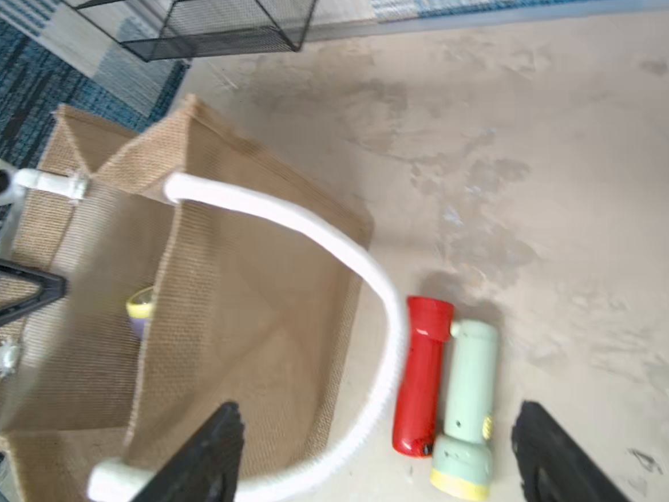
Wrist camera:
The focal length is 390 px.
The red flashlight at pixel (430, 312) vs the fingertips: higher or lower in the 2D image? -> The red flashlight at pixel (430, 312) is higher in the 2D image.
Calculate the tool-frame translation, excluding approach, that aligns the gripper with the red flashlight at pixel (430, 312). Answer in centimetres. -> To center the red flashlight at pixel (430, 312) on the tool axis, the gripper moves 4.1 cm right and 13.7 cm down.
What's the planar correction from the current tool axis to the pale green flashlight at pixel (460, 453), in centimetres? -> It's 5.9 cm right and 19.3 cm down in the gripper's frame.
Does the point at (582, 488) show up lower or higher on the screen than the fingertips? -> The point at (582, 488) is lower in the photo.
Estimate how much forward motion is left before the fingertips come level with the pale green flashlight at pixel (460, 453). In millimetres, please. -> Still 121 mm.
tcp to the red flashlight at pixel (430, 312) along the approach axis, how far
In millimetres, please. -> Around 204 mm forward.
